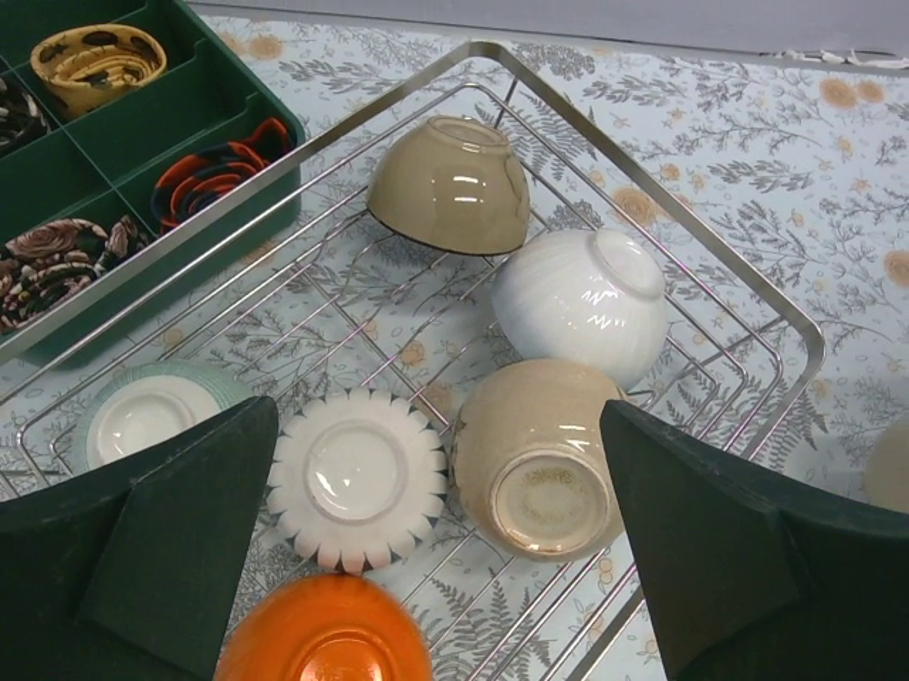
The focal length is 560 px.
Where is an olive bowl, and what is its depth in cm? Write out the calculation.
Pixel: (452, 185)
Endpoints: (379, 165), (530, 203)
Size in the image = sqrt((530 - 379)^2 + (203 - 165)^2) = 156 px
True size: about 9.9 cm
Depth = focal length * true size / size in the image = 560 * 9.9 / 156 = 35.5 cm
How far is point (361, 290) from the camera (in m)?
0.424
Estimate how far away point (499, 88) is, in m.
0.509
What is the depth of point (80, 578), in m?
0.071
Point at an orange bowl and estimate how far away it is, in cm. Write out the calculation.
Pixel: (324, 633)
Endpoints: (237, 627), (418, 627)
Size in the image = 418 - 237 = 181 px
True size: about 9.4 cm
Depth = focal length * true size / size in the image = 560 * 9.4 / 181 = 29.1 cm
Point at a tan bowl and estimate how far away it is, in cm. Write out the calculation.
Pixel: (540, 457)
Endpoints: (535, 359), (537, 559)
Size in the image = sqrt((537 - 535)^2 + (559 - 359)^2) = 200 px
True size: about 10.6 cm
Depth = focal length * true size / size in the image = 560 * 10.6 / 200 = 29.7 cm
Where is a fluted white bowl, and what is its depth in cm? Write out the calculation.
Pixel: (357, 478)
Endpoints: (338, 569), (378, 392)
Size in the image = sqrt((378 - 338)^2 + (569 - 392)^2) = 181 px
True size: about 10.0 cm
Depth = focal length * true size / size in the image = 560 * 10.0 / 181 = 30.9 cm
